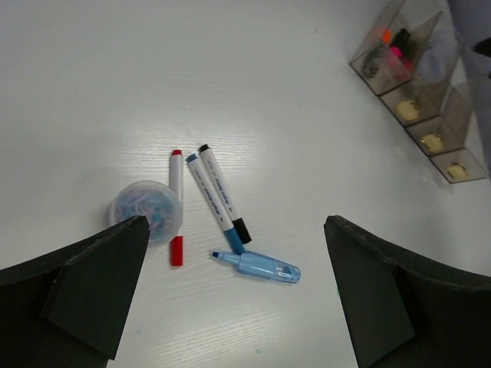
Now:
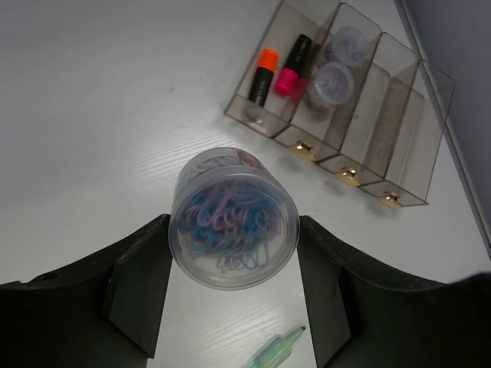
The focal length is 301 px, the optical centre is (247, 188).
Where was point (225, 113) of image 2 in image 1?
[350, 64]
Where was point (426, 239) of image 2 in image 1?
[469, 218]
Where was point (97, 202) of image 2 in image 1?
[256, 94]
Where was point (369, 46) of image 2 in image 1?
[455, 49]
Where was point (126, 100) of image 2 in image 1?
[284, 24]
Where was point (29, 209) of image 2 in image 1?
[205, 78]
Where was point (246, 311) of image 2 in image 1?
hidden
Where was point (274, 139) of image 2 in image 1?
[380, 98]
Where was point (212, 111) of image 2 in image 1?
[339, 60]
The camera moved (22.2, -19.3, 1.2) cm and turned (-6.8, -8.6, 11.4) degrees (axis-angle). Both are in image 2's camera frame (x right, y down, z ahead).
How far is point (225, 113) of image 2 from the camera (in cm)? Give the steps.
Same point in image 1: (350, 64)
Lens distortion: small
Without the rotation = (350, 64) rotated by (6.8, 8.6, -11.4) degrees = (377, -15)
Shift in x = 377 - 225 = 152 px
Pixels from centre = 377 - 247 = 130 px
Depth = (focal length * move right - pixels from centre * move ahead) / shift = (301 * 22.2 - 130 * 1.2) / 152 = (6682.2 - 156) / 152 = 6526.2 / 152 = 42.9 cm
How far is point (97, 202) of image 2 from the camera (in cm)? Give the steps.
Same point in image 1: (256, 94)
Lens distortion: small
Without the rotation = (256, 94) rotated by (6.8, 8.6, -11.4) degrees = (279, 47)
Shift in x = 279 - 97 = 182 px
Pixels from centre = 279 - 247 = 32 px
Depth = (focal length * move right - pixels from centre * move ahead) / shift = (301 * 22.2 - 32 * 1.2) / 182 = (6682.2 - 38.4) / 182 = 6643.8 / 182 = 36.5 cm
